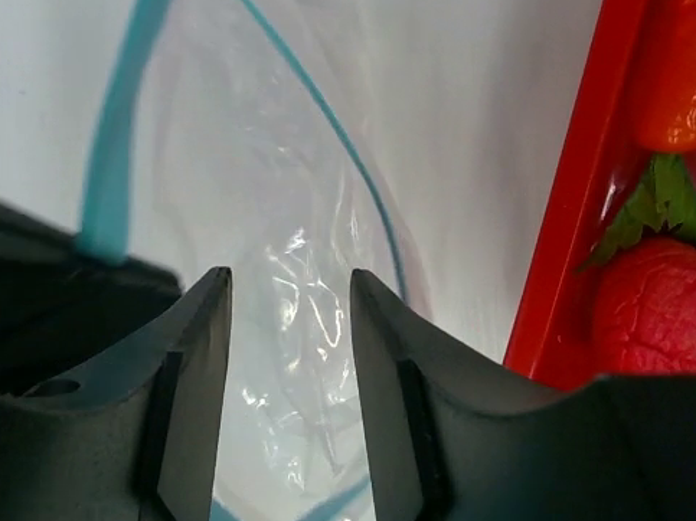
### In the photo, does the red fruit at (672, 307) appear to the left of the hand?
No.

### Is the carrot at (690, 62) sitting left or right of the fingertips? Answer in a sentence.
The side of the gripper that the carrot at (690, 62) is on is the right.

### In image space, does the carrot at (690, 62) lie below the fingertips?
No.

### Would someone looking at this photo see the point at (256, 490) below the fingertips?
Yes.

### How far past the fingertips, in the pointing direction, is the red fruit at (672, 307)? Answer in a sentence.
The remaining forward travel before the fingers are even with the red fruit at (672, 307) is 2.6 centimeters.

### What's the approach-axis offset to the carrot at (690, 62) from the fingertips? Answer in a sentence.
Along the gripper's pointing direction, the carrot at (690, 62) lies ahead of the fingertips by 10.1 centimeters.

